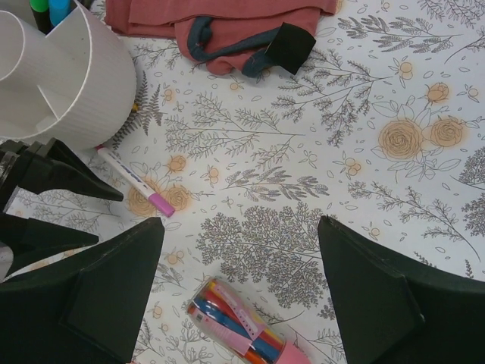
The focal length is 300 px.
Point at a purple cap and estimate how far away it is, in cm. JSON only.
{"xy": [155, 199], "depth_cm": 32.9}
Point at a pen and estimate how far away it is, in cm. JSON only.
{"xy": [104, 153], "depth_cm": 34.4}
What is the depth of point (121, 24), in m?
0.345
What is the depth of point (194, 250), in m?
0.326
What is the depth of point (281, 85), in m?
0.315
